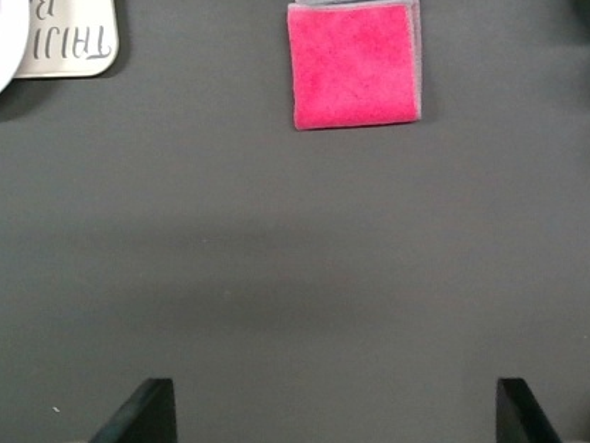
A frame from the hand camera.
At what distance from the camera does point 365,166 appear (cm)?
53.7 cm
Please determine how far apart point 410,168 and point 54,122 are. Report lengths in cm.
36.4 cm
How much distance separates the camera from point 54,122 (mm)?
586 mm
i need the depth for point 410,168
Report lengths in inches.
20.9 in
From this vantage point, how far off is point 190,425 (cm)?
64.9 cm
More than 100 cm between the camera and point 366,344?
Nope
